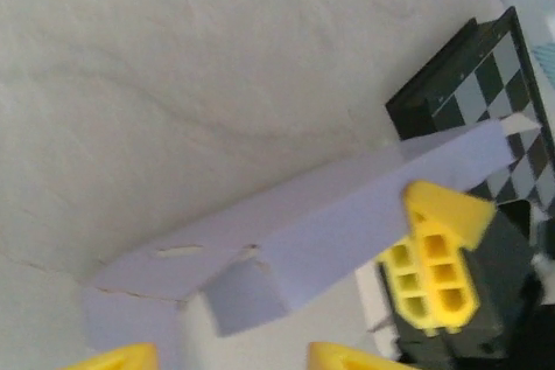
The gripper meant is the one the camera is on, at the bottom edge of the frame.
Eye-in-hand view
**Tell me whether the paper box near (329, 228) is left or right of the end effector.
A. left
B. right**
B

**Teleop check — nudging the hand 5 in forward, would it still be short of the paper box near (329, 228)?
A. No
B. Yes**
A

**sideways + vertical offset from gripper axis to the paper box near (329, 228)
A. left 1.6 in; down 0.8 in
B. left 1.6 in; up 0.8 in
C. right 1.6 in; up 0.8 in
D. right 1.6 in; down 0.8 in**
D

